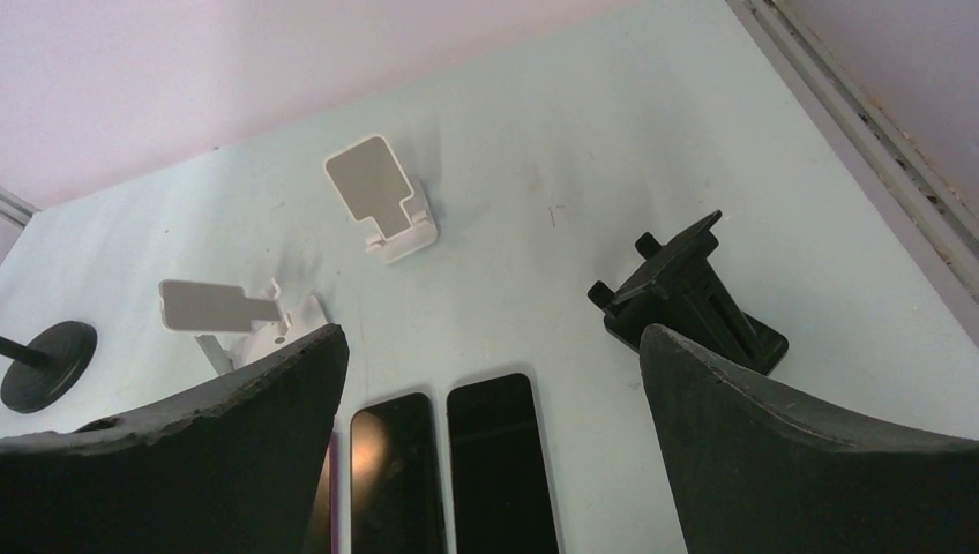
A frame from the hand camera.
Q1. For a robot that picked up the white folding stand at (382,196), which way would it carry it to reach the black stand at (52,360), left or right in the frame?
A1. Left

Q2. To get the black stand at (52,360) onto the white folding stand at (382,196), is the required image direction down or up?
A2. Up

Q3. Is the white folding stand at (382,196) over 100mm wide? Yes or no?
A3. No

